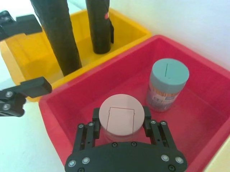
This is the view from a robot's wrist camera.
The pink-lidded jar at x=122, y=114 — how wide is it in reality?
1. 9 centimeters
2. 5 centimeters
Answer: 2.
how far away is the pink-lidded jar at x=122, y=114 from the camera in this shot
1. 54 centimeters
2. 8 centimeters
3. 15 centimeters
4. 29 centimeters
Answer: 3.
